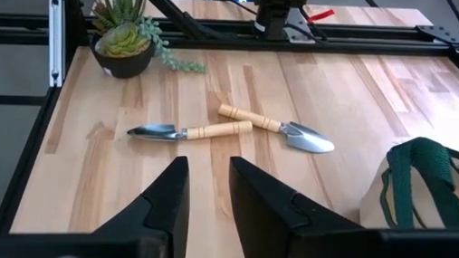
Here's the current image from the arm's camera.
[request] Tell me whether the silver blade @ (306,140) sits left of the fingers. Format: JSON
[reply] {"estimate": false}
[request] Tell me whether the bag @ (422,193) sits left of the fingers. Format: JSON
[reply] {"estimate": false}
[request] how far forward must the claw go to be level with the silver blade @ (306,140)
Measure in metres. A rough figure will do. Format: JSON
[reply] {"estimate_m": 0.29}
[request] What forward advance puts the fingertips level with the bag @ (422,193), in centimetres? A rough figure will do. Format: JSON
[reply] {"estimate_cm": 10}
